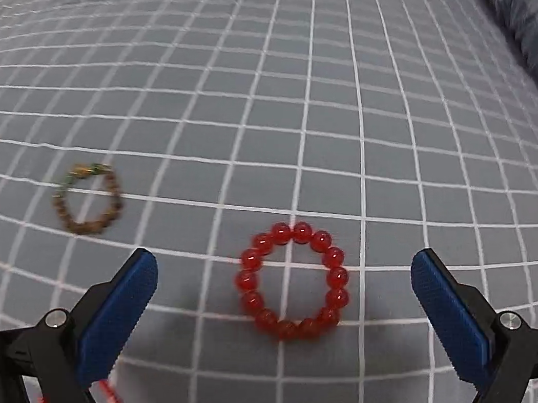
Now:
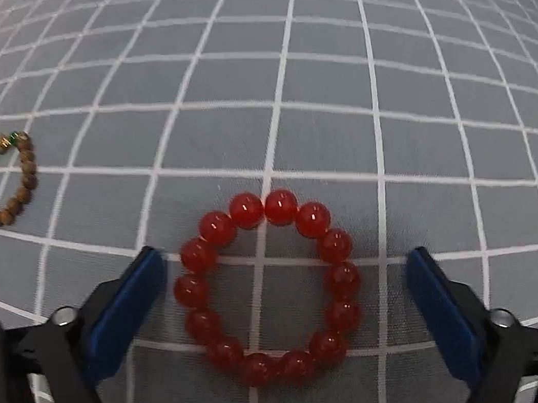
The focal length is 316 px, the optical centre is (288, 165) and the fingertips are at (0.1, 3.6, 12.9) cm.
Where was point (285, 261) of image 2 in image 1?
[303, 265]
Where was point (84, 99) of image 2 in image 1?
[158, 148]
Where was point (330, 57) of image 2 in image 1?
[334, 134]
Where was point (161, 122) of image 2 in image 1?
[222, 173]
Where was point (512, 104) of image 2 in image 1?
[463, 169]
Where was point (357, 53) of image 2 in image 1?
[353, 133]
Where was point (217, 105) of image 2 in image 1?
[260, 164]
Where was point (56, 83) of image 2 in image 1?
[130, 129]
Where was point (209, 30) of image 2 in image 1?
[250, 105]
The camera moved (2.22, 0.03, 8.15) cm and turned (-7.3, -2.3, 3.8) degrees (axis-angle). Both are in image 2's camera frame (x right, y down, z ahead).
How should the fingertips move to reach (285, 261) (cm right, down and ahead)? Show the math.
Same point in image 1: (303, 265)
Lens distortion: small
With the camera's turn undone = (303, 265) rotated by (7.3, 2.3, -3.8) degrees = (320, 221)
Parallax in y = 221 - 261 = -40 px
Pixels from centre = 221 - 165 = 56 px
Depth = (focal length * move down - pixels from centre * move ahead) / parallax = (316 * 0.03 - 56 * 8.15) / (-40) = (9.48 - 456.4) / (-40) = -446.92 / (-40) = 11.2 cm
Right of the camera = (x - centre x) * depth / focal length = (285 - 288) * 11.2 / 316 = -0.1 cm
Down from the camera = (y - centre y) * depth / focal length = (261 - 165) * 11.2 / 316 = 3.4 cm
Offset = (right, down, depth) - fingertips = (-0.1, 3.4, 11.2) - (0.1, 3.6, 12.9) = (-0.2, -0.2, -1.7) cm
Would closing now pinch that exact spot? yes
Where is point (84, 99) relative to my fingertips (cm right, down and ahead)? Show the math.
Same point in image 1: (158, 148)
Lens distortion: too large to triangulate
Estimated depth: about 14.8 cm
Right of the camera: about -11.5 cm
Down from the camera: about -3.7 cm
Offset = (right, down, depth) - fingertips = (-11.5, -3.7, 14.8) - (0.1, 3.6, 12.9) = (-11.6, -7.3, 1.9) cm
Would closing now pinch that exact spot? no
